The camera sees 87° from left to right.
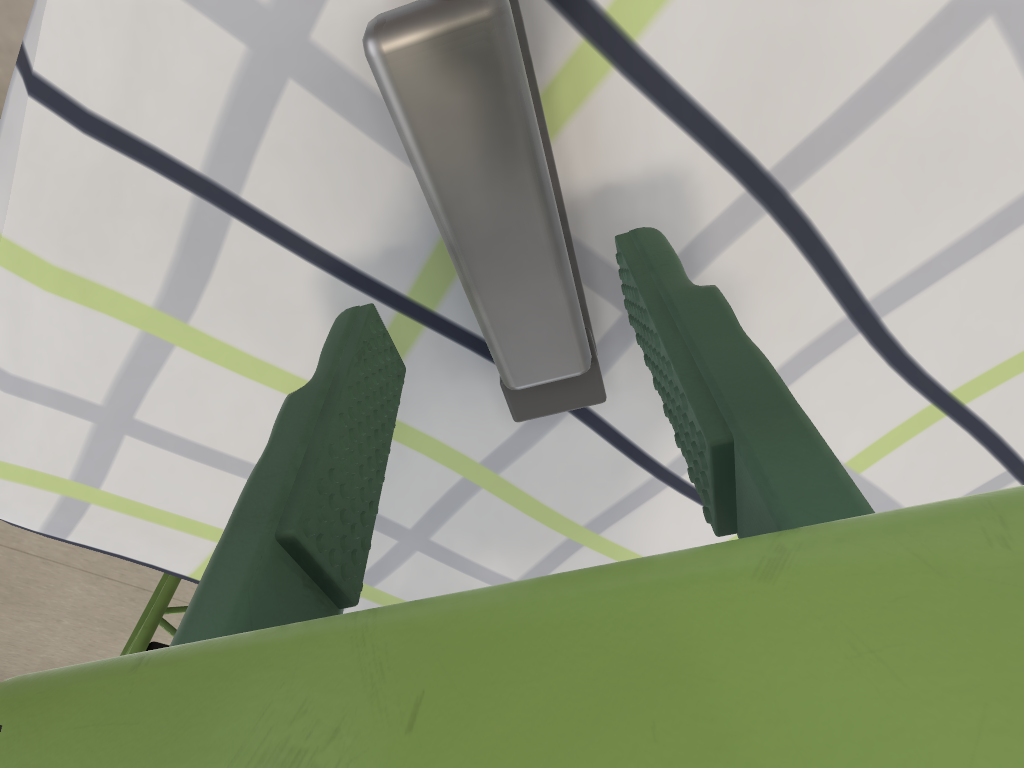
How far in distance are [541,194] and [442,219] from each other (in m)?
0.024

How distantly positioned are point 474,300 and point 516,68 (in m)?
0.058

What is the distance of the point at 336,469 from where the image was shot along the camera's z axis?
3.79 inches

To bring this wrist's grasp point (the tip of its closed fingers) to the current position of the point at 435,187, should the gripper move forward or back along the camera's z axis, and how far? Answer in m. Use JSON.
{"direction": "back", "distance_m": 0.020}

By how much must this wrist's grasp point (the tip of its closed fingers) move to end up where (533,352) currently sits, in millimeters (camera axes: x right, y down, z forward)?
(9, 15, 19)

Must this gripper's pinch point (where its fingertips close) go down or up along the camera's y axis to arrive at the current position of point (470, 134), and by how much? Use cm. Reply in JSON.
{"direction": "up", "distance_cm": 2.9}

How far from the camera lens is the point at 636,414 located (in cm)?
23.5

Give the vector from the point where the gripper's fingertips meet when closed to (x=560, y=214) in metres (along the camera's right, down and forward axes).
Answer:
(0.018, -0.029, 0.026)

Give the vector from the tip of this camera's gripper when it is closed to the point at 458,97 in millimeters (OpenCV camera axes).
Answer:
(-8, -34, -34)

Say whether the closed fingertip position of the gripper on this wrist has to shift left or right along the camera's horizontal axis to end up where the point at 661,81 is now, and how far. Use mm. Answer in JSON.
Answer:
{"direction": "right", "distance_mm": 46}

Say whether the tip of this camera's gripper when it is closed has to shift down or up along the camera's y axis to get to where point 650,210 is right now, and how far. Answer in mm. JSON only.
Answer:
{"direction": "up", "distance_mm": 33}

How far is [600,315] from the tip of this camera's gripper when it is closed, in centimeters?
7.0

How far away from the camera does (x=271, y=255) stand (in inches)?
7.29

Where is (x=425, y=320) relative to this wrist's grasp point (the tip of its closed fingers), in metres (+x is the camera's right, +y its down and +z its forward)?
(-0.030, 0.001, 0.059)

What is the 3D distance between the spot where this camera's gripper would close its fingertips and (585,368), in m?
0.042

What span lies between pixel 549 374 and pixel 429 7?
0.330 ft

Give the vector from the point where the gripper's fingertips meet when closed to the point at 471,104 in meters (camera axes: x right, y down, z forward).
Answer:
(-0.006, -0.033, -0.033)

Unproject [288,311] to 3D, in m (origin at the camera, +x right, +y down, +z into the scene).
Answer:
(-0.082, -0.026, 0.198)

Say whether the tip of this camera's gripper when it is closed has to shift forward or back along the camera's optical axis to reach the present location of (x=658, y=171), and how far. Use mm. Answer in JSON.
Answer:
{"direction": "forward", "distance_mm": 28}

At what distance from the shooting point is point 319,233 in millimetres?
181
